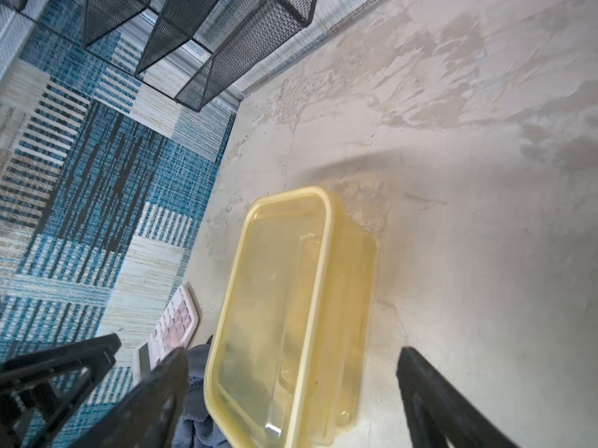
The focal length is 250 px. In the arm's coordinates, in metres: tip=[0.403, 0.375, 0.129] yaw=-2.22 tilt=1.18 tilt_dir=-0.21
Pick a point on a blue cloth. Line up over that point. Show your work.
Blue cloth: pixel (197, 433)
Spot straight below the gripper: (424, 372)
Gap right in the image ≈ -0.219 m
Gap up in the image ≈ -0.048 m
Image right, in the arm's axes = (cos(yaw), sin(yaw)) = (cos(-2.22), sin(-2.22)) = (-0.605, -0.797)
Image up, in the arm's axes = (-sin(yaw), cos(yaw)) = (0.797, -0.605)
Move = gap right · image right + gap up · image up = -0.219 · (-0.605, -0.797) + (-0.048) · (0.797, -0.605) = (0.094, 0.204) m
Target = tip + move = (0.403, 0.375) + (0.094, 0.204) = (0.497, 0.579) m
Distance to move = √(0.094² + 0.204²) = 0.225 m
Lined up already (within 0.02 m)? 0.225 ≥ 0.02, so no
